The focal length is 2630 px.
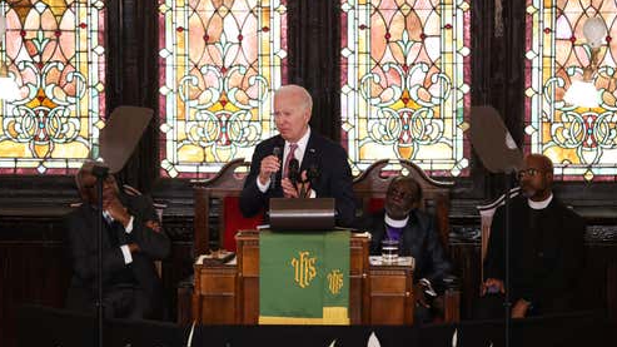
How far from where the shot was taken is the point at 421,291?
44.8 feet

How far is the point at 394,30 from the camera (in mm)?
15397

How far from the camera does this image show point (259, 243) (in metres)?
11.8

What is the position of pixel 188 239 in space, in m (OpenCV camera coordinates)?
(-0.70, 0.38, 15.25)

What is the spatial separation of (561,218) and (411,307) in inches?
82.9

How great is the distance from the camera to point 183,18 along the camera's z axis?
50.6 ft

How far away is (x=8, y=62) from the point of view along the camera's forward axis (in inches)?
609

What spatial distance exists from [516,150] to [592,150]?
5130mm

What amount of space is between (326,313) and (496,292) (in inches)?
100

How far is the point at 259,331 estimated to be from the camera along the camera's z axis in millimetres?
10272

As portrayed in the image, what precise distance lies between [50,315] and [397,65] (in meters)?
5.18

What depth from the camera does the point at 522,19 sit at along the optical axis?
15294 mm

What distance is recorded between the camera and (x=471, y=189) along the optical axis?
1541 cm

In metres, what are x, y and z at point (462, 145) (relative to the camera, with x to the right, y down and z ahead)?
(0.90, -0.16, 15.44)

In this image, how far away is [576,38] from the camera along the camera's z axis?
15346 mm

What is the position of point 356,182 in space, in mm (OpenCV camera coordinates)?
(263, 48, 14542)

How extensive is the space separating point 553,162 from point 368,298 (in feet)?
11.8

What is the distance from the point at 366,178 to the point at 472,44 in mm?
1288
